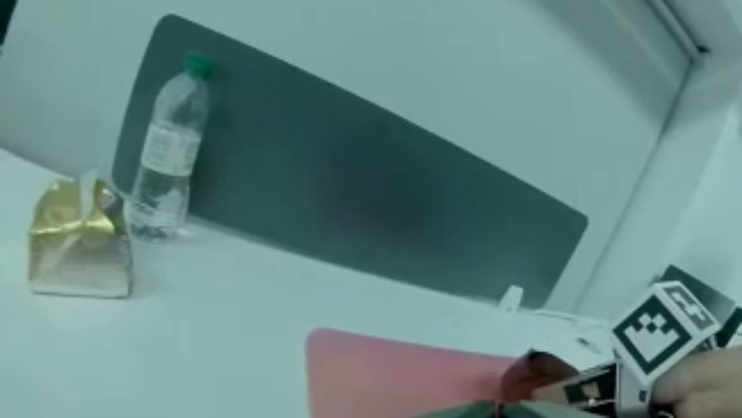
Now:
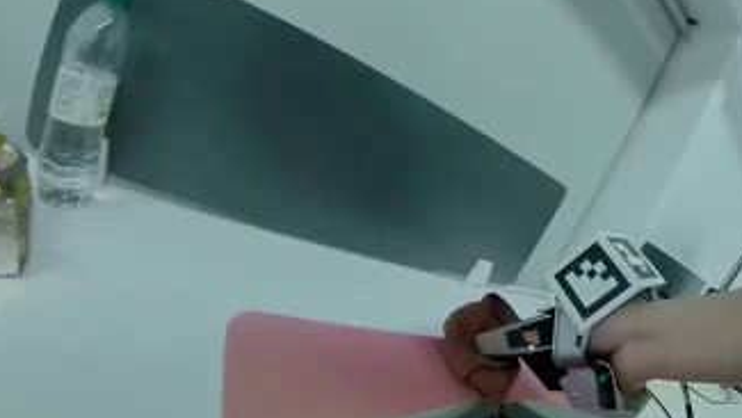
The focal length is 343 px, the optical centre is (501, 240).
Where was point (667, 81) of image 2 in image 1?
[683, 109]
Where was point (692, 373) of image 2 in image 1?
moved
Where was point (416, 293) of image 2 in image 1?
[458, 318]
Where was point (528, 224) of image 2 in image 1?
[554, 253]
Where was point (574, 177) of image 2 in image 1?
[595, 207]
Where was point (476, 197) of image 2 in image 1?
[506, 231]
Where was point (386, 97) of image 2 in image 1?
[427, 147]
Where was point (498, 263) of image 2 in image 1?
[529, 289]
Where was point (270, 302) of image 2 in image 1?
[335, 323]
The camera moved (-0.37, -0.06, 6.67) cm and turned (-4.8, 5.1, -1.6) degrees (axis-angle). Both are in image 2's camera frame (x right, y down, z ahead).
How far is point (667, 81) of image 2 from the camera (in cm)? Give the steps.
Match in image 1: (683, 109)
Lens distortion: too large to triangulate
Depth by eye ≈ 107.7 cm
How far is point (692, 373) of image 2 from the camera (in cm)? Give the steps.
Match in image 1: it moved, so can't triangulate
Depth by eye ≈ 24.3 cm
